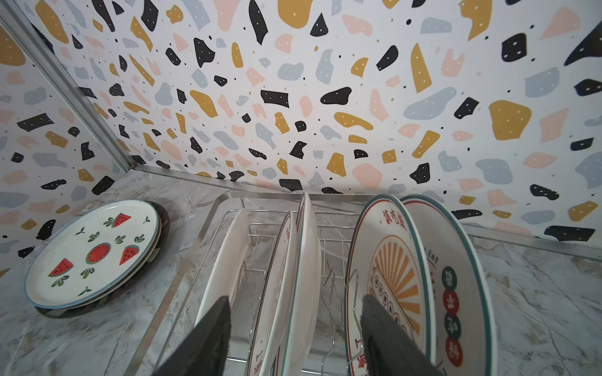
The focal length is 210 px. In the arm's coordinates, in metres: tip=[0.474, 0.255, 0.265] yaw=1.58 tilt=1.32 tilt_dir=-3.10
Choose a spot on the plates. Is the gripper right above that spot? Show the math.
Plates: at (387, 260)
Where the gripper would land: (306, 353)
Offset right in the picture ≈ 0.086 m
Offset up in the picture ≈ 0.080 m
Picture right, in the arm's axes = (cos(yaw), sin(yaw)) = (cos(1.58), sin(1.58)) = (-0.009, 1.000)
Picture up, in the arm's axes = (-sin(yaw), cos(yaw)) = (-1.000, -0.009)
Move = offset right × picture right + offset up × picture up = 0.086 × (-0.009, 1.000) + 0.080 × (-1.000, -0.009) = (-0.081, 0.085) m
Target = tip + move = (0.474, 0.255) + (-0.081, 0.085) = (0.393, 0.340) m
Distance to move = √((-0.081)² + 0.085²) = 0.117 m
Lined up (within 0.02 m)? 0.117 ≥ 0.02, so no
